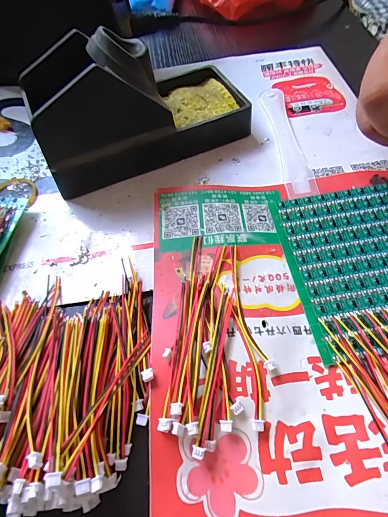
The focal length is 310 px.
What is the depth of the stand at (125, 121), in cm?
21.7
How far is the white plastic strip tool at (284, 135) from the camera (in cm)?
23.5
